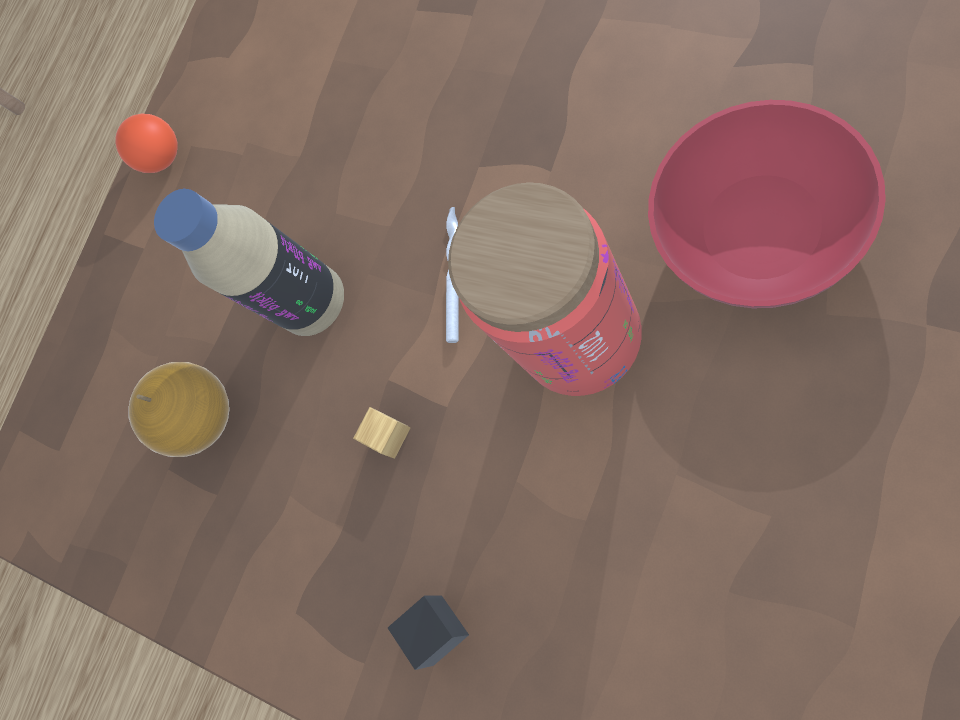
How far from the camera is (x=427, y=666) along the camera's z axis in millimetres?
450

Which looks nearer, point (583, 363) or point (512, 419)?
point (583, 363)

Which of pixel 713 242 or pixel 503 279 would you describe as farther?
pixel 713 242

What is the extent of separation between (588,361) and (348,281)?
203 millimetres

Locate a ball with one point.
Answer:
(146,143)

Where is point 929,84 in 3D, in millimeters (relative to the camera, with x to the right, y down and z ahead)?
(251, -154, 457)

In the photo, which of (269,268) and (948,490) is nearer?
(948,490)

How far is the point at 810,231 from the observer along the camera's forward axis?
0.452 meters

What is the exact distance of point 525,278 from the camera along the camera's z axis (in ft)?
1.160

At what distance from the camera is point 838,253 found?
1.424 feet

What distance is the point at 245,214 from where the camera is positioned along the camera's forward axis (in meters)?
0.455

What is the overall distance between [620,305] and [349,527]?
0.220 m

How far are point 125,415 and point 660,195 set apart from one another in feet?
1.289

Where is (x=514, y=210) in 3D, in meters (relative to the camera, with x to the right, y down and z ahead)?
(0.015, -0.067, 0.364)

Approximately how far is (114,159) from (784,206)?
4.540ft

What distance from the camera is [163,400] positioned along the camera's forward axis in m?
0.499

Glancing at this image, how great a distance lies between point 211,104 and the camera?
626mm

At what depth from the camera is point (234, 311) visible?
56.9cm
